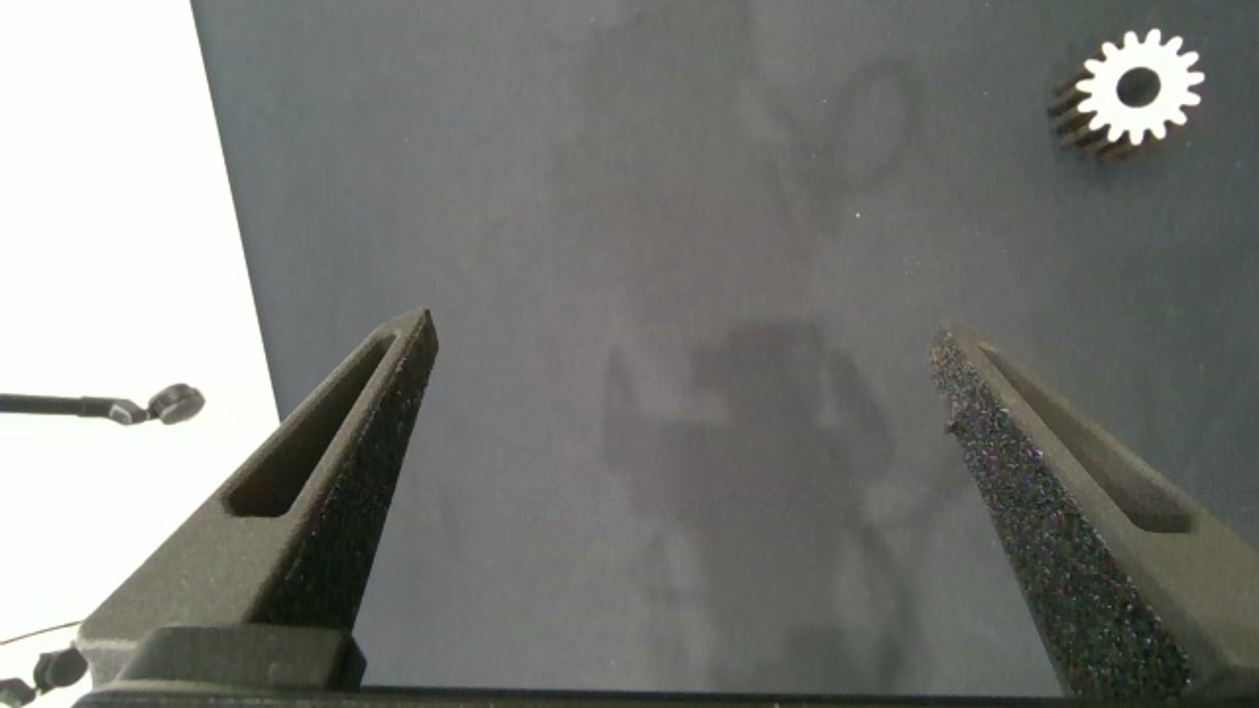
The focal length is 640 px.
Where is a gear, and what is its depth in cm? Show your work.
Position in the image: (1130, 95)
Edge pixels: (1103, 46), (1146, 133)
Apparent size = √((1146 - 1103)² + (133 - 46)²) = 97 px
Actual size ≈ 3.7 cm
Depth = focal length · actual size / apparent size = 640 · 3.7 / 97 = 24.4 cm
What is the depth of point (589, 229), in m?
0.313
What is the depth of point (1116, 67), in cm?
24.2
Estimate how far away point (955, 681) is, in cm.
29.6
